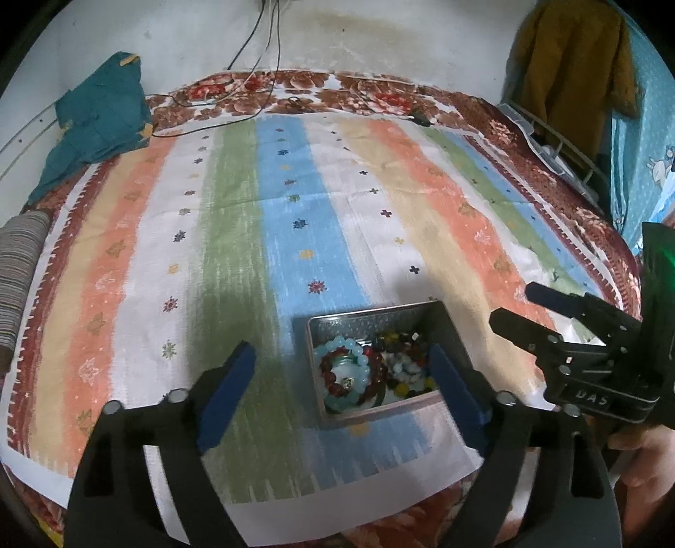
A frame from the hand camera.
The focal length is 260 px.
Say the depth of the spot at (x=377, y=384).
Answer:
about 25.1 centimeters
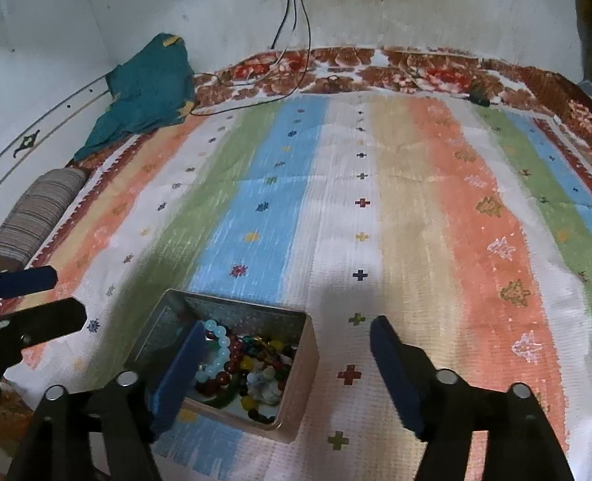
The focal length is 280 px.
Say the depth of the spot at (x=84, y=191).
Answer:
about 60.0 centimeters
